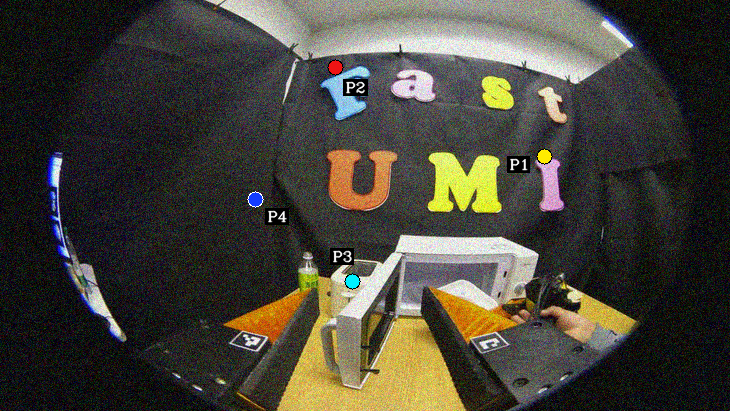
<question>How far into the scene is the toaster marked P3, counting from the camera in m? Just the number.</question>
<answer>0.517</answer>
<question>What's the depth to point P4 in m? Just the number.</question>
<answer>0.886</answer>
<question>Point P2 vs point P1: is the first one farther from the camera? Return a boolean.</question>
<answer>True</answer>
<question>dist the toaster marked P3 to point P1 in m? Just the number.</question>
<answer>1.058</answer>
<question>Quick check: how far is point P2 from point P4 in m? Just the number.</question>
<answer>0.913</answer>
